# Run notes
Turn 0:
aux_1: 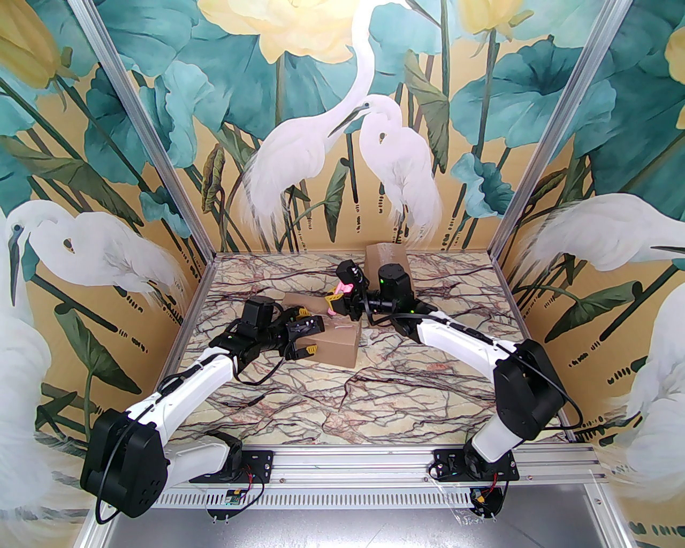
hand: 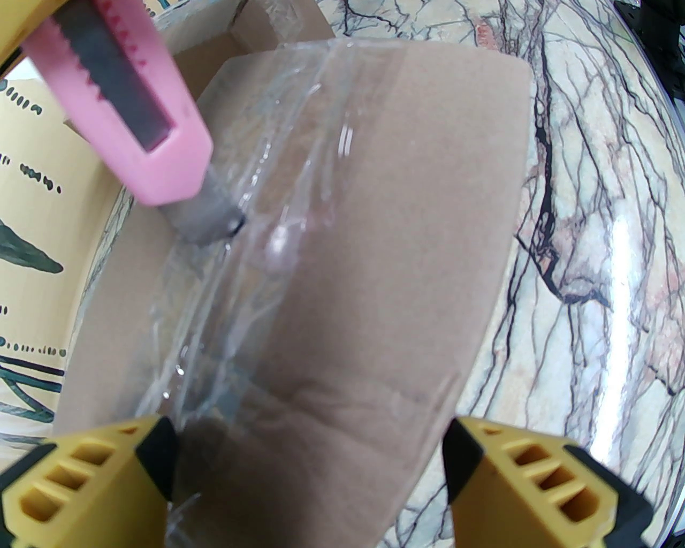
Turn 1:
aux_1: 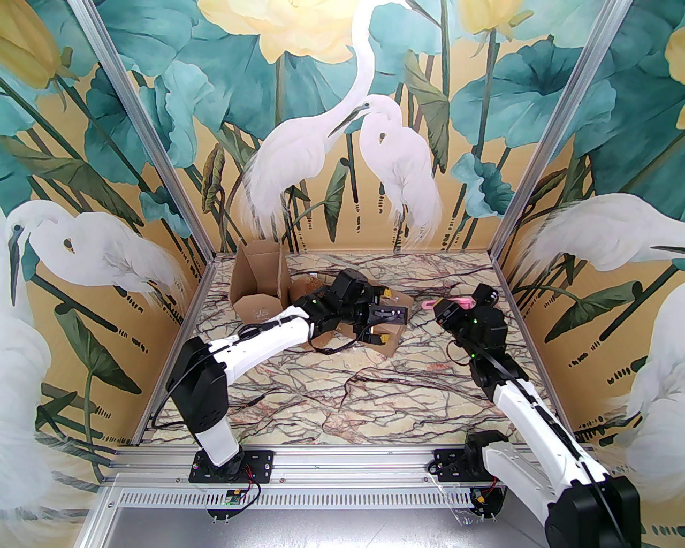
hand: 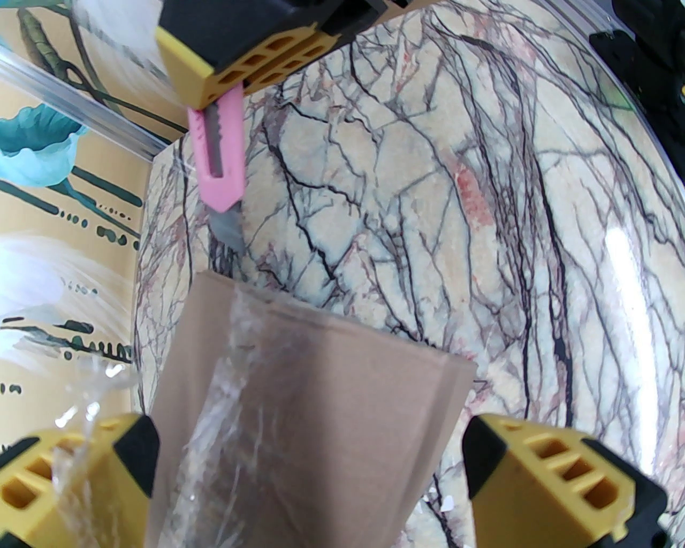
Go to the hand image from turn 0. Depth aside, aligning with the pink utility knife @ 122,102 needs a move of 3.3 cm to the left and 8.5 cm up.
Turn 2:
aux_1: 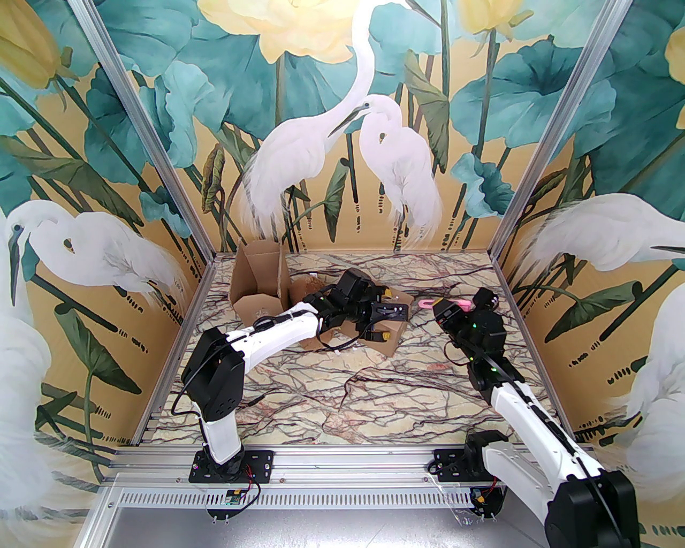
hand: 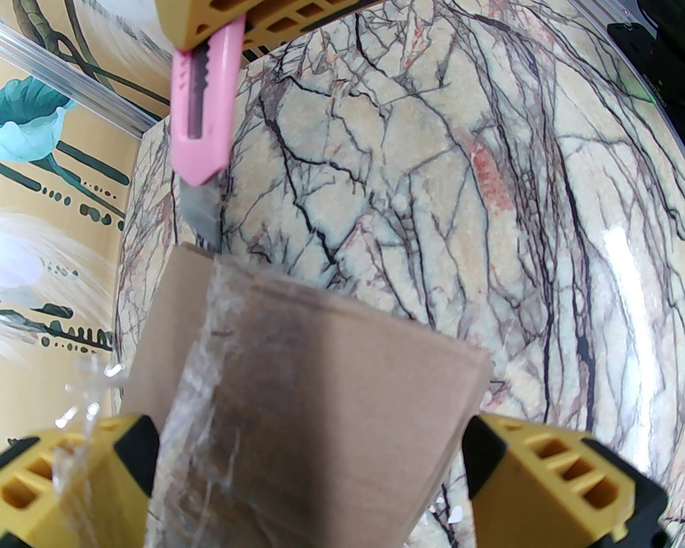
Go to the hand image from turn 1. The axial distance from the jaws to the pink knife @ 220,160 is 9.3 cm.
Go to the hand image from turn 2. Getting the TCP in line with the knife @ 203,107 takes 2.8 cm to the left and 8.0 cm up.
